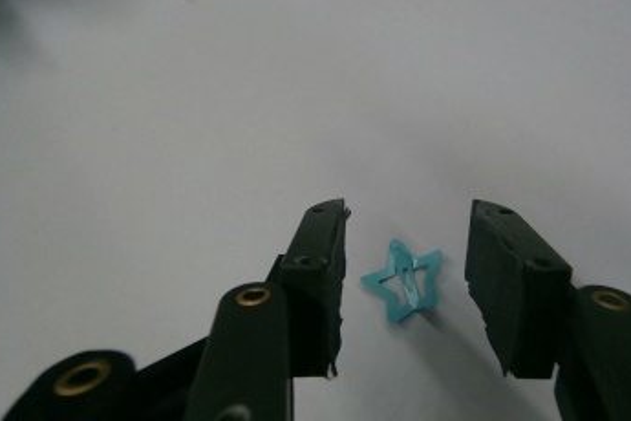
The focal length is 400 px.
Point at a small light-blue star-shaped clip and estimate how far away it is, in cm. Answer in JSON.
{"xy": [403, 264], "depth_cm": 13.8}
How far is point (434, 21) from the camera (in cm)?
19.9
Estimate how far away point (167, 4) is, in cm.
24.8
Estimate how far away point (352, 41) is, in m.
0.202
